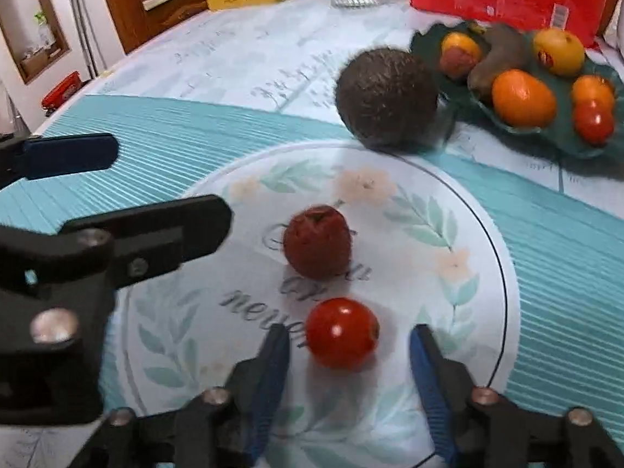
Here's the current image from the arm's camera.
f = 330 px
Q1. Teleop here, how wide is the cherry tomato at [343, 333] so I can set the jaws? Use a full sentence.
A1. A grasp on the cherry tomato at [343, 333] requires a jaw opening of about 1.1 inches.

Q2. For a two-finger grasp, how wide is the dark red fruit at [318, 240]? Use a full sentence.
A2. To grasp the dark red fruit at [318, 240], the gripper must open about 1.2 inches.

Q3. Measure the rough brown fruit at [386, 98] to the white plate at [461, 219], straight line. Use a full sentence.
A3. Measured point to point, the rough brown fruit at [386, 98] and the white plate at [461, 219] are 2.9 inches apart.

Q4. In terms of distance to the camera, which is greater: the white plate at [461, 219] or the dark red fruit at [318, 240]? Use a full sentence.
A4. Of the white plate at [461, 219] and the dark red fruit at [318, 240], the one with the larger depth is the white plate.

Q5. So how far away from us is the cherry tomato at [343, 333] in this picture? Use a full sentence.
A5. The depth of the cherry tomato at [343, 333] is 4.5 inches.

